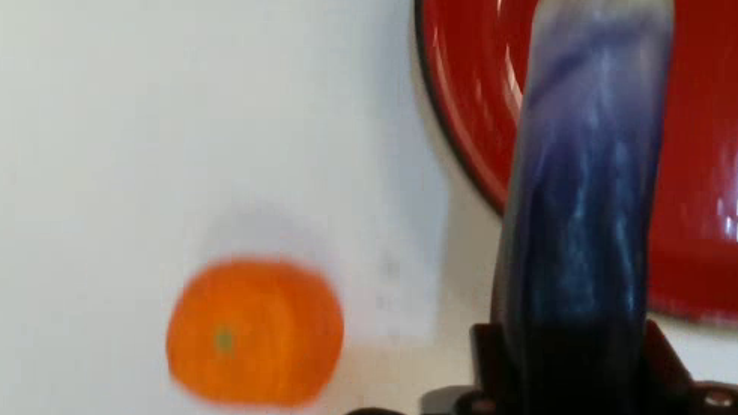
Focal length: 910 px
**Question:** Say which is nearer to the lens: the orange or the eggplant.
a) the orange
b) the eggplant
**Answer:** b

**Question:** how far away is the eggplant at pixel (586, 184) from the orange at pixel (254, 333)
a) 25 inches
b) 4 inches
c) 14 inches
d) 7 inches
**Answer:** d

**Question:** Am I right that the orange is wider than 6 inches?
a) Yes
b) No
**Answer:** b

